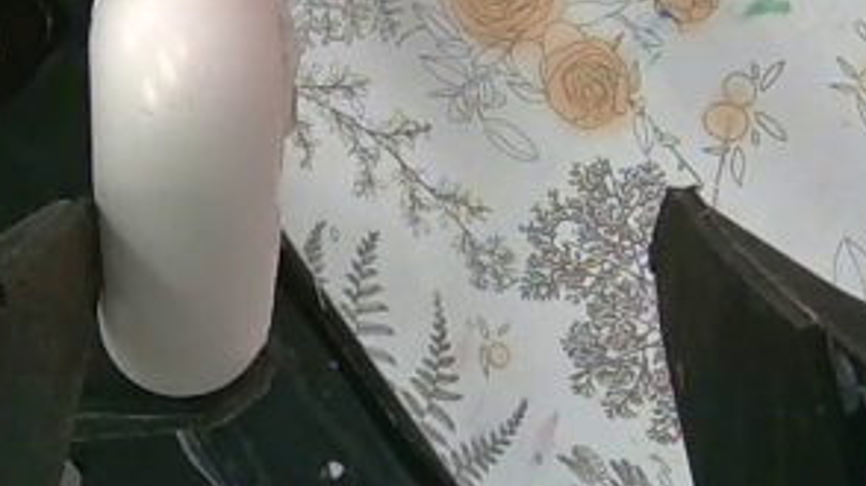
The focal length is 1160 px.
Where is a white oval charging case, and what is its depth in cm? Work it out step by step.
Position in the image: (189, 36)
Edge pixels: (95, 172), (281, 172)
Span in pixels = 281 − 95 = 186 px
Real span ≈ 2.4 cm
Depth = focal length × real span / span in pixels = 1160 × 2.4 / 186 = 15.0 cm
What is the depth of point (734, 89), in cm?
33.4
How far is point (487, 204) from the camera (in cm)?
36.7
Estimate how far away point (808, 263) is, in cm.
32.6
